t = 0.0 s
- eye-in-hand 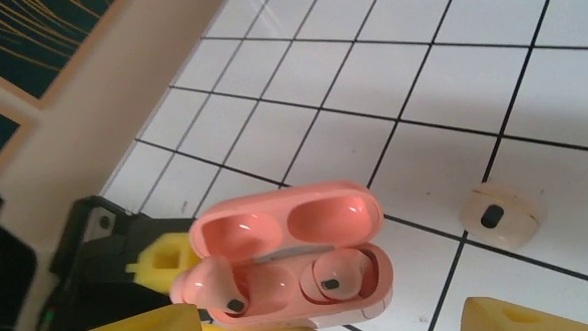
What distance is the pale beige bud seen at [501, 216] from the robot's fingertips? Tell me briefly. I'd put it at 23.7 cm.
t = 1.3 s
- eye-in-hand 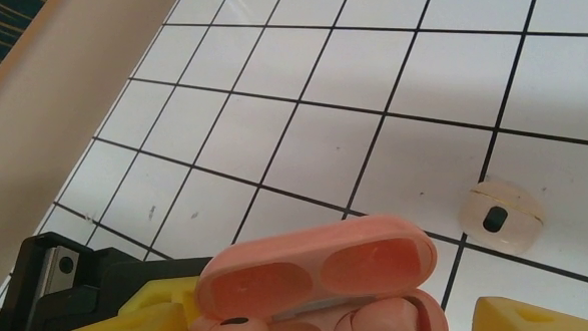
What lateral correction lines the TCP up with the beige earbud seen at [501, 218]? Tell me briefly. Roughly 12.2 cm to the right.
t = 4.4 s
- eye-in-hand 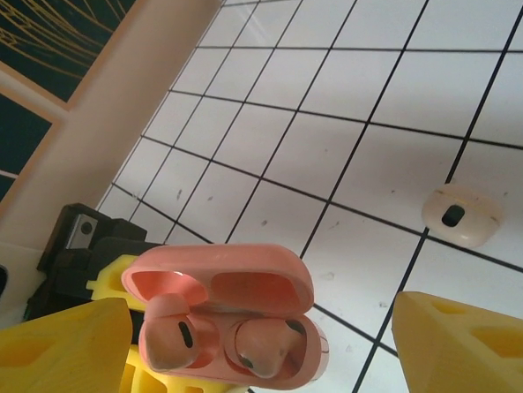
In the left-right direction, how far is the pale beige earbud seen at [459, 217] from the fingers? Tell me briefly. Estimate: 16.2 cm to the right.
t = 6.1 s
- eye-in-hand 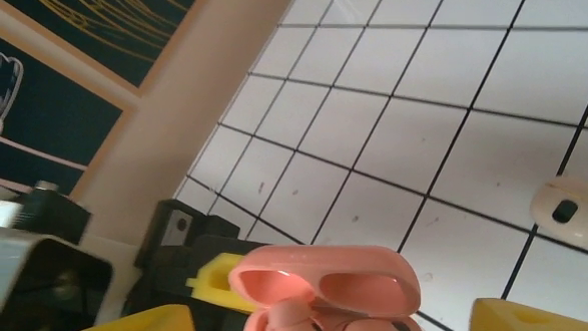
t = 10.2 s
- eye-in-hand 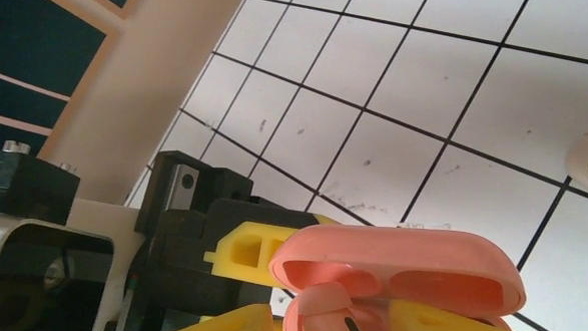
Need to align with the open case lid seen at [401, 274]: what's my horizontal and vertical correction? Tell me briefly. Correction is 1.8 cm to the right and 0.5 cm up.
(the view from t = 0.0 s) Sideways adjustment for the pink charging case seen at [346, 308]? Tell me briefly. 0.6 cm to the right, roughly.
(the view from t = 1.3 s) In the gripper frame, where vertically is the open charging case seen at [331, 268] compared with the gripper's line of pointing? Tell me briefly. Roughly 1.0 cm up.
